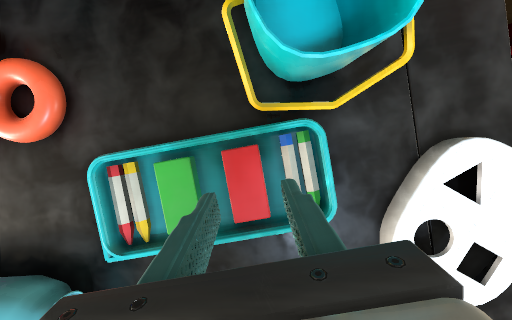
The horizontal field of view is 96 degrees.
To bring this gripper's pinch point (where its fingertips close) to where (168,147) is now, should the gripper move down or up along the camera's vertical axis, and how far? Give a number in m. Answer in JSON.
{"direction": "up", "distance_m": 0.045}

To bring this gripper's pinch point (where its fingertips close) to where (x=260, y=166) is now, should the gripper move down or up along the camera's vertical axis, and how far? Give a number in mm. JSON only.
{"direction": "up", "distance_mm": 25}

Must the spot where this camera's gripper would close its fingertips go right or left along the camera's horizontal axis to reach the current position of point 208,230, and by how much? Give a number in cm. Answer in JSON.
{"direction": "left", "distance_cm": 2.5}

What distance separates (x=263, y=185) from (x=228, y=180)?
0.037 metres

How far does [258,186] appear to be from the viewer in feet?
0.802

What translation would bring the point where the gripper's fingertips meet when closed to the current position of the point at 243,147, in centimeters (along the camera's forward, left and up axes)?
(6.0, 0.9, 4.5)

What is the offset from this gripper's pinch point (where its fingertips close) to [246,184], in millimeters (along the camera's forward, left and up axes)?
(62, 6, 6)

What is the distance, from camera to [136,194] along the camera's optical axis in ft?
0.836

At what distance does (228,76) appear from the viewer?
262mm

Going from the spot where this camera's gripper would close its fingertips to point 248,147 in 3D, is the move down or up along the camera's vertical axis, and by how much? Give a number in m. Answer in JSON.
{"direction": "up", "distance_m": 0.045}

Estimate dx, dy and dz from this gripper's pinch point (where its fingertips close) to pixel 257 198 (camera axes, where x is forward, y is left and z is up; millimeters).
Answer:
(62, -6, -9)

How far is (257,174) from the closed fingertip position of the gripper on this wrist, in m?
0.063

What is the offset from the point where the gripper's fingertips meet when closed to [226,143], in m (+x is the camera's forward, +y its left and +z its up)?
(0.079, 0.029, 0.050)

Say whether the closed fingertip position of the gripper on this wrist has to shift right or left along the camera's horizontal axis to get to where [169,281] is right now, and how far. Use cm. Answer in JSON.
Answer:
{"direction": "left", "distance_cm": 2.2}

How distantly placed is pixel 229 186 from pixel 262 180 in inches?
1.40

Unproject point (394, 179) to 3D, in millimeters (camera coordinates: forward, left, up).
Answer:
(265, -159, -22)

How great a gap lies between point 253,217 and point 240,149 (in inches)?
2.91

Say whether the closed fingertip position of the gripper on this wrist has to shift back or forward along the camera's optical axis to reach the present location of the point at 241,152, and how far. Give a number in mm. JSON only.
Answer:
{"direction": "forward", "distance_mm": 60}

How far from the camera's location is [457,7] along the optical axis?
25.2 centimetres

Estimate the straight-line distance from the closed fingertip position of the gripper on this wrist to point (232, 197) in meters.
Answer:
0.067
